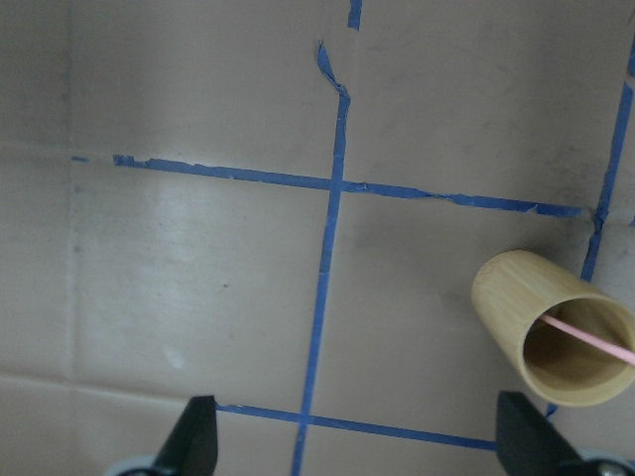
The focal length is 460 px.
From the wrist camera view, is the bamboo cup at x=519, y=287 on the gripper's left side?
No.
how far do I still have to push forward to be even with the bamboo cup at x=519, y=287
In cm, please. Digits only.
18.6
